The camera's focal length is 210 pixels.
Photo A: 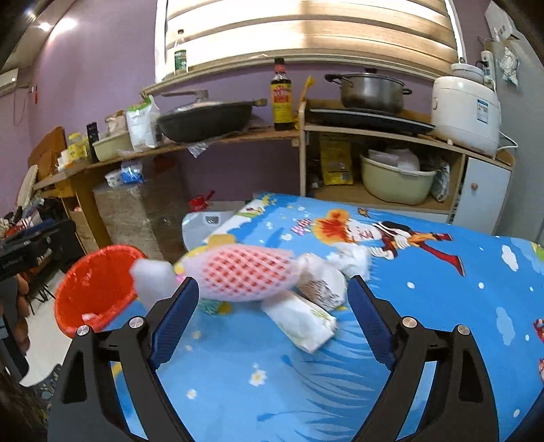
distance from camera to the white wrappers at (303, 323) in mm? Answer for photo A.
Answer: Depth: 200 mm.
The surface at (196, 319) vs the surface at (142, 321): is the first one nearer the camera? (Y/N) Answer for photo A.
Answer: N
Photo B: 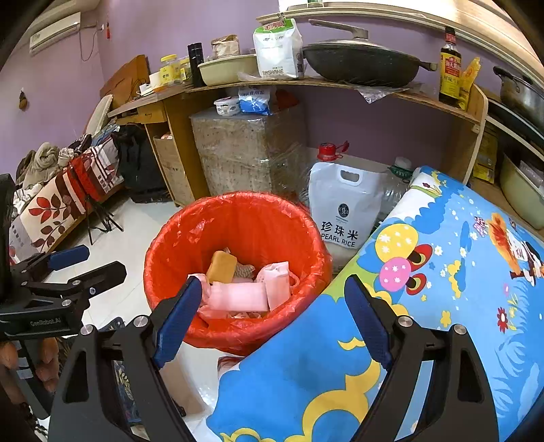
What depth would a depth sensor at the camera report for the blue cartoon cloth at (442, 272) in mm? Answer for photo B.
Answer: About 208 mm.
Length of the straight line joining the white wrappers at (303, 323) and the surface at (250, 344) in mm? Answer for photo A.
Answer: The distance is about 71 mm.
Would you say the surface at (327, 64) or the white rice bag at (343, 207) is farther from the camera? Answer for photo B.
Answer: The white rice bag at (343, 207) is the more distant one.
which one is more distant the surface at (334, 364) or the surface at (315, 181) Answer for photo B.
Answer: the surface at (315, 181)
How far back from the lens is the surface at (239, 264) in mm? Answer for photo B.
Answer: Its depth is about 456 mm.
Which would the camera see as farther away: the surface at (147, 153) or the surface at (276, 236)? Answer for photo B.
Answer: The surface at (147, 153) is further.
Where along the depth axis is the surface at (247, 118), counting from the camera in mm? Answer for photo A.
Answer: It's roughly 608 mm from the lens.
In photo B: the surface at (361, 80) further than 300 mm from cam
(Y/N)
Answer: Y
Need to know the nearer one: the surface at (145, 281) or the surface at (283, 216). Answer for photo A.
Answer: The surface at (145, 281).
